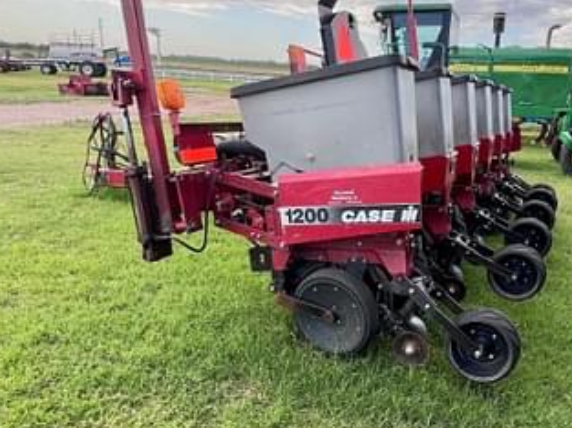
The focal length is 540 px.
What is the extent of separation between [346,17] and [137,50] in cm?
163

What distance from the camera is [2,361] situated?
3.11 meters

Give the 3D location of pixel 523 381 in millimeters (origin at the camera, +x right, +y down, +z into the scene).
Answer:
(1301, 913, 2828)

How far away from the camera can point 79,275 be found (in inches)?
175

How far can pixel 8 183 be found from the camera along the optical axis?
7.91 m

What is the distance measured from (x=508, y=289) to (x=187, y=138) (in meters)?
2.54

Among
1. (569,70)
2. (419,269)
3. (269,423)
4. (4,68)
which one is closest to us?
(269,423)

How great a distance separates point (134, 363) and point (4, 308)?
1.29m

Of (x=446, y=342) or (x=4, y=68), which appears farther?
(x=4, y=68)

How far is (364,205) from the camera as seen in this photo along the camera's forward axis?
2677 millimetres

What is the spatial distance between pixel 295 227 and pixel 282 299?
1.61ft

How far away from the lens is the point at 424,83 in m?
3.44

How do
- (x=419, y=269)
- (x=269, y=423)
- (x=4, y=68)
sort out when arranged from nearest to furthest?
(x=269, y=423), (x=419, y=269), (x=4, y=68)

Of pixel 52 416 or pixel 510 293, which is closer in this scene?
pixel 52 416

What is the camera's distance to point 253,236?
3.21 meters

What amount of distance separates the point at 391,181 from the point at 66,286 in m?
2.76

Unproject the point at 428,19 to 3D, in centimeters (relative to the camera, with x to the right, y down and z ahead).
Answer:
(229, -308, 856)

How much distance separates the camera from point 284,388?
2810mm

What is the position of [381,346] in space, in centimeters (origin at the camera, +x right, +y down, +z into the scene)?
(57, 79, 316)

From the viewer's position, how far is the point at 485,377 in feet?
8.77

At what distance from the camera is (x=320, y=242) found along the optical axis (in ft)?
9.76

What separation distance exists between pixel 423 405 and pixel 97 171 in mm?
5684

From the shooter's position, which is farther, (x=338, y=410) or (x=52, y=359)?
(x=52, y=359)
